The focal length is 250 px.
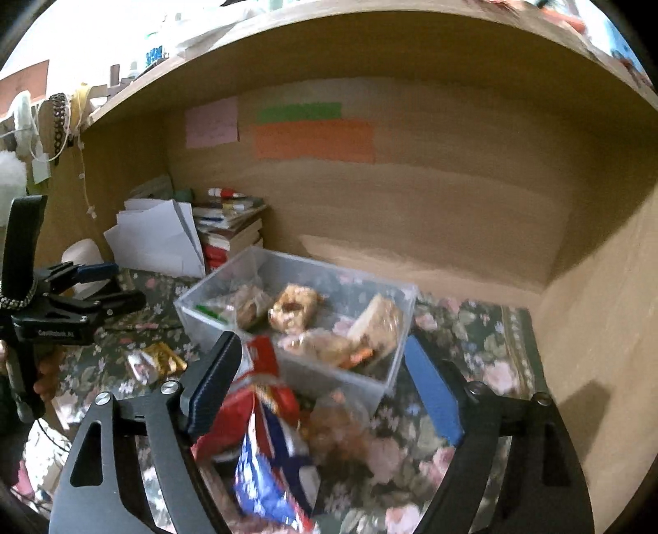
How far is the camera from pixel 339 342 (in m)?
0.248

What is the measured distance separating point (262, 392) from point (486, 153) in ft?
1.198

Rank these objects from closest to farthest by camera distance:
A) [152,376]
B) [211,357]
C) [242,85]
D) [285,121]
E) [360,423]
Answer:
[211,357] → [360,423] → [152,376] → [242,85] → [285,121]

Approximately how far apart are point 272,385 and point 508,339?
335mm

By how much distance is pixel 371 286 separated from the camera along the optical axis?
324mm

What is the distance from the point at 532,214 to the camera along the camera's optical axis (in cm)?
26.3

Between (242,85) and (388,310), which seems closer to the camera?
(388,310)

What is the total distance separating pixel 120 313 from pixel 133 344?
18.4 centimetres

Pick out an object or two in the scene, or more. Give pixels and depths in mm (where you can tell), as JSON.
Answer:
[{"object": "wooden side wall", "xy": [596, 328]}, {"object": "clear plastic bin", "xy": [394, 372]}, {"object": "red pack", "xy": [267, 394], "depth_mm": 163}, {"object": "blue pack", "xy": [271, 473], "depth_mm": 107}, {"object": "golden pastry pack", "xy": [293, 308], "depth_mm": 323}]

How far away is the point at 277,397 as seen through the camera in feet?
0.543

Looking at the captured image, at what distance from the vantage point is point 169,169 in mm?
477

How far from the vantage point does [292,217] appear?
1.407 ft

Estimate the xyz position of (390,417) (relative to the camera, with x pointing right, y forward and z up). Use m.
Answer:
(0.070, 0.223, -0.148)

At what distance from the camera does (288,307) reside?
323 mm

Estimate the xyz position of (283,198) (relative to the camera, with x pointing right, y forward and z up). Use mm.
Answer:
(-65, 417, 126)

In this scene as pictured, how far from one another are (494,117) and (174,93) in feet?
1.398

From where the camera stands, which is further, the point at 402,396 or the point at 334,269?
the point at 334,269

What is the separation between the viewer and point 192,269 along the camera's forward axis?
410 millimetres
